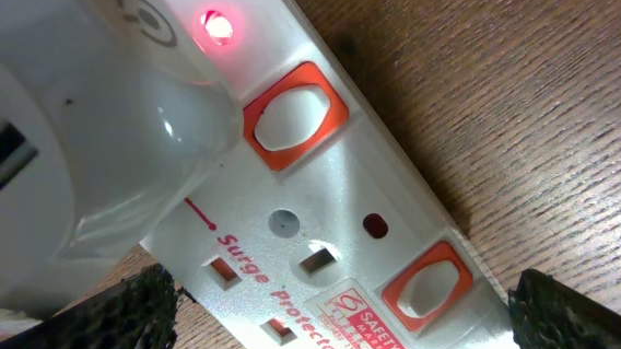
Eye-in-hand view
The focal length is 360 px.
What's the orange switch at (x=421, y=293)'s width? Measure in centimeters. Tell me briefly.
Side to side, the width of the orange switch at (x=421, y=293) is about 2.2 cm.
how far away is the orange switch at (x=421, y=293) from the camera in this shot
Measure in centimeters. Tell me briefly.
From the viewpoint of this photo, the orange switch at (x=421, y=293) is 8.8 cm away.
